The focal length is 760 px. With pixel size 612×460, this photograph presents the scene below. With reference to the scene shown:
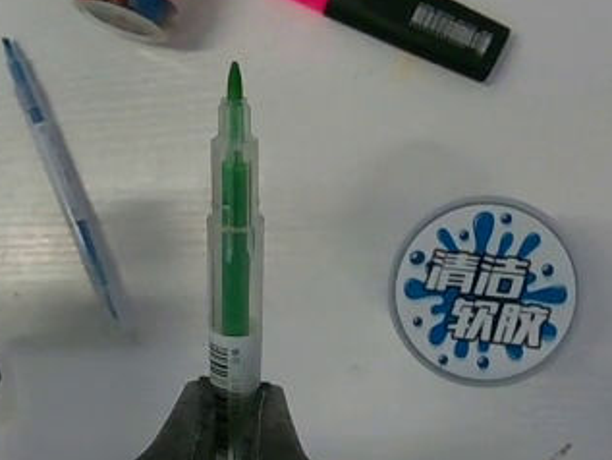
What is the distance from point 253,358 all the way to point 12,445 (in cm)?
25.3

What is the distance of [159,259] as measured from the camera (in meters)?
0.337

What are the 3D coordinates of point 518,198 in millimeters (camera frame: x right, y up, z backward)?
(88, 13, -321)

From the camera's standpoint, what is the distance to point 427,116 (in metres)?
0.327

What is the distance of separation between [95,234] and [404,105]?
148 mm

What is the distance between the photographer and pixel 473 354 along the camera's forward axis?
29.8 cm

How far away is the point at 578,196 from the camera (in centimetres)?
31.8

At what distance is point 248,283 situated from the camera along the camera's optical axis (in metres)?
0.133

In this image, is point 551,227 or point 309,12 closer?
point 551,227

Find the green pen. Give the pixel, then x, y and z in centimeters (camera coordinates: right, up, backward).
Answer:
(234, 234), at (-1.2, -0.1, -13.0)

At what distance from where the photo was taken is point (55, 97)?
0.347 meters

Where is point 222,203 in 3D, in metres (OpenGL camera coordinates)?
(-0.014, 0.004, -0.129)

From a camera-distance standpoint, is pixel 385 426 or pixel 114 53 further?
pixel 114 53

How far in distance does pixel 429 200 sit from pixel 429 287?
0.041m

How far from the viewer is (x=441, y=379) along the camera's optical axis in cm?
32.0

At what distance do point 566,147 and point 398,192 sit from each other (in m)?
0.070

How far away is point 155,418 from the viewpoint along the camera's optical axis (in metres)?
0.334
